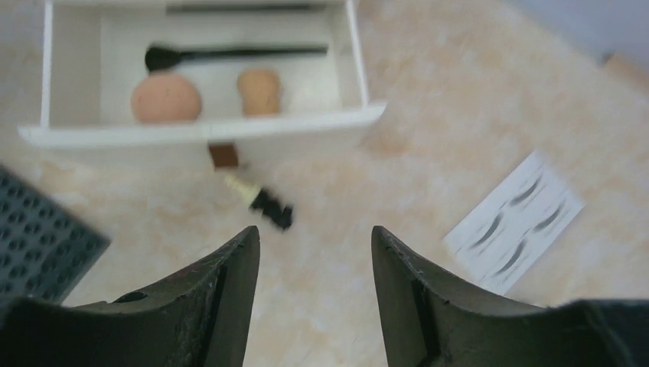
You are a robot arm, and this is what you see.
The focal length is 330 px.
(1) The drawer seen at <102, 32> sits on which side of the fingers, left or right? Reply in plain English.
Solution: For alignment with the drawer, the direction of travel is left.
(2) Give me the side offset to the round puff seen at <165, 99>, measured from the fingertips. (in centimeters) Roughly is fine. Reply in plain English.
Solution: The side offset from the fingertips to the round puff seen at <165, 99> works out to 14 cm left.
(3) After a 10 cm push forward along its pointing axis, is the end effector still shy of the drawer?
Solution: yes
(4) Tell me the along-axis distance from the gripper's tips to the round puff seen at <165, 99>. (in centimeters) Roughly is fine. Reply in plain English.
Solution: In the pointing direction, the distance still to close between the jaws and the round puff seen at <165, 99> is 17 cm.
